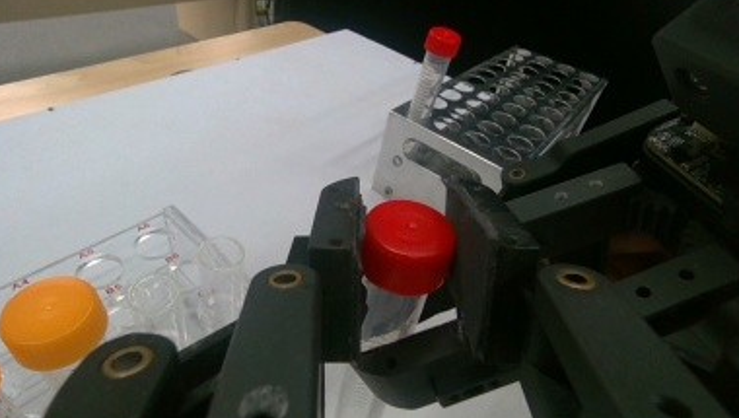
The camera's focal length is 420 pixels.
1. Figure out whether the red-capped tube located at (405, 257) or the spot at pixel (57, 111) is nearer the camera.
The red-capped tube located at (405, 257)
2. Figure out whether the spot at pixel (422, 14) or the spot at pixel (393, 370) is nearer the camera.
The spot at pixel (393, 370)
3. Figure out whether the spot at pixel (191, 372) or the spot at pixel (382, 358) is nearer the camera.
The spot at pixel (191, 372)
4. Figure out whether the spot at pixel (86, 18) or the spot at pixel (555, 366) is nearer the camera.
The spot at pixel (555, 366)
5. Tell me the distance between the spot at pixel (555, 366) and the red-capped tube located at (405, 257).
3.2 cm
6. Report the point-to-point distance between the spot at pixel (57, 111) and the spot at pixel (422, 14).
93.7 cm
